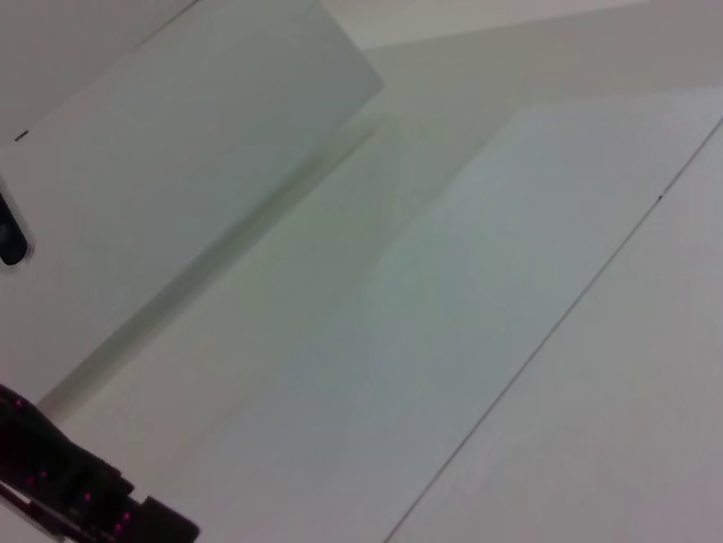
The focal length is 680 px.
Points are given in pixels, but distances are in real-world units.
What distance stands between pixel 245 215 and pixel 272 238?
78 mm

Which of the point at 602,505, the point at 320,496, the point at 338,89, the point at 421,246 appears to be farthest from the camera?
the point at 338,89

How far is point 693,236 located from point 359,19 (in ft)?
3.873

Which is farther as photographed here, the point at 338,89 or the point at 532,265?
the point at 338,89

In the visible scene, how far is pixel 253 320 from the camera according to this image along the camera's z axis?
38.19 inches

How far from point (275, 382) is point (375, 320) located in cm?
14.8

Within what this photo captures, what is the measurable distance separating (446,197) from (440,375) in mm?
306

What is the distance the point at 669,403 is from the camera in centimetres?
57.4

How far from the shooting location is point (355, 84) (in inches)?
48.07

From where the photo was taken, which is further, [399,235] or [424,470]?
[399,235]

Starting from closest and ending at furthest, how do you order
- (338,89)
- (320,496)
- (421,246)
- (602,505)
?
(602,505) → (320,496) → (421,246) → (338,89)

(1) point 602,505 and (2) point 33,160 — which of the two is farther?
(2) point 33,160

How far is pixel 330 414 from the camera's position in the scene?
76.6cm

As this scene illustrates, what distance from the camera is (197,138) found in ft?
3.585

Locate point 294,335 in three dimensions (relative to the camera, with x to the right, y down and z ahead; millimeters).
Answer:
(-99, 81, 899)

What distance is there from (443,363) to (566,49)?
592mm

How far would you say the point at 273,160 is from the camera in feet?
3.804

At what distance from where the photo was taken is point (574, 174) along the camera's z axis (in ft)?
2.752

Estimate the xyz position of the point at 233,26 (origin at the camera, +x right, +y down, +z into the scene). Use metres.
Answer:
(-0.218, -0.397, 1.107)

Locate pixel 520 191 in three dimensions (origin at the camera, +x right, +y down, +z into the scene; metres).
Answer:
(0.191, -0.104, 0.868)

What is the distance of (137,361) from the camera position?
105.4 cm

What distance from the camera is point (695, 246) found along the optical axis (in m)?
0.672

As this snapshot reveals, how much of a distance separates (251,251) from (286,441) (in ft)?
1.376
